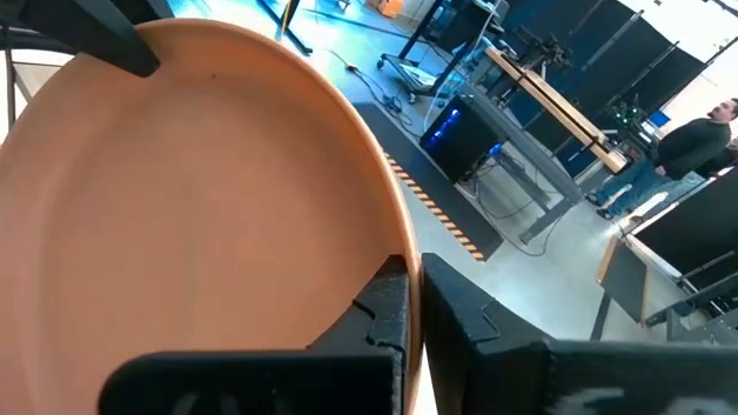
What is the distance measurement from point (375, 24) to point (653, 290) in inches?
160.84

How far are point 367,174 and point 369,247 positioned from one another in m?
0.02

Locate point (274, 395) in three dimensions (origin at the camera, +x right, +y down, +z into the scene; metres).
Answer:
(-0.009, 0.018, 0.036)

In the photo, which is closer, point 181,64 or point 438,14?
point 181,64

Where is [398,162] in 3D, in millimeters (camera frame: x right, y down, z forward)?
(207, -306, 2610)

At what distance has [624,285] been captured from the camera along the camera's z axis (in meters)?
3.29

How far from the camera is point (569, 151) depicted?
2.92 metres

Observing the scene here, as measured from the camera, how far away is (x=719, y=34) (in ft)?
10.16

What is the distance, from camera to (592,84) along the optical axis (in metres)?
3.52

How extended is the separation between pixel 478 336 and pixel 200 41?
131mm

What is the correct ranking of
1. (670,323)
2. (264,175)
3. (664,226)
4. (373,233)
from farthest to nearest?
(664,226)
(670,323)
(264,175)
(373,233)

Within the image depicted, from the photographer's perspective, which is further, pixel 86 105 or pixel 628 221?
pixel 628 221

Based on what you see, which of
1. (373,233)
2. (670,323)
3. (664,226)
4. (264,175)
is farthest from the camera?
(664,226)

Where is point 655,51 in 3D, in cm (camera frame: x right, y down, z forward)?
(250.7, -137.0, 324.0)

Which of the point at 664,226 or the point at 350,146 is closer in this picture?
the point at 350,146

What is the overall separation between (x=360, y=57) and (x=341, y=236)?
3659 millimetres

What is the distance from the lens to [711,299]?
109.53 inches

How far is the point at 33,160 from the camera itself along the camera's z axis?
0.492 feet

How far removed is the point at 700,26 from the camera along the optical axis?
3150 millimetres

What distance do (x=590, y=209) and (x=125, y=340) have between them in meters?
4.72

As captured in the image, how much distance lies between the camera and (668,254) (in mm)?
4046

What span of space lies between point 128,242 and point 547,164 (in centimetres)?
291.7

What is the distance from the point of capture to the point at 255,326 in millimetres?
137
